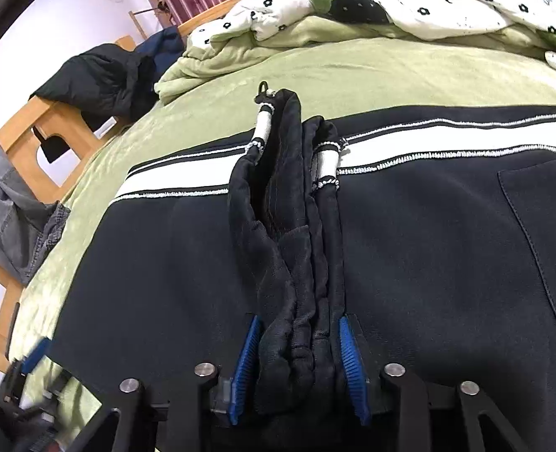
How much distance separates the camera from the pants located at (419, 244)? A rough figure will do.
Roughly 12cm from the viewpoint.
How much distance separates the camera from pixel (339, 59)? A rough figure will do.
Roughly 39cm from the viewpoint.
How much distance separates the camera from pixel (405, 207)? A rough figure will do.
Roughly 13cm from the viewpoint.
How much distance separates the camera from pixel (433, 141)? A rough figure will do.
Roughly 16cm from the viewpoint.
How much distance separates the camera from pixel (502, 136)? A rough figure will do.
Roughly 14cm from the viewpoint.
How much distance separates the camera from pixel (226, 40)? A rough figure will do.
Roughly 57cm from the viewpoint.
